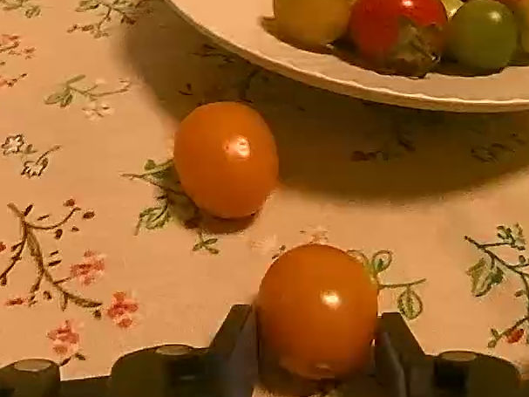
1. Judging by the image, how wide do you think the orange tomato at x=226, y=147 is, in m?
0.031 metres
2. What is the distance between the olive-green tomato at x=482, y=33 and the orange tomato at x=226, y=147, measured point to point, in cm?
11.0 centimetres
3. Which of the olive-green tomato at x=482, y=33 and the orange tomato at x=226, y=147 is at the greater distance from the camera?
The olive-green tomato
